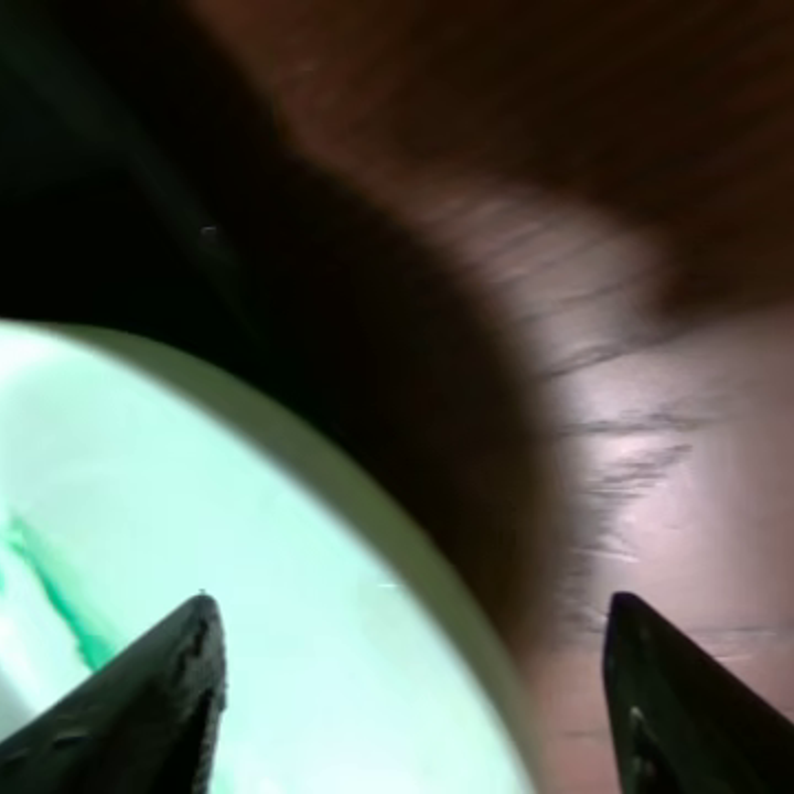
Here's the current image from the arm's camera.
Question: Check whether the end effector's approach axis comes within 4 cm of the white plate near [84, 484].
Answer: No

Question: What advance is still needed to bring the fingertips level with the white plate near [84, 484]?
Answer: Along where the gripper points, the separation between its tips and the white plate near [84, 484] is 0.069 m.

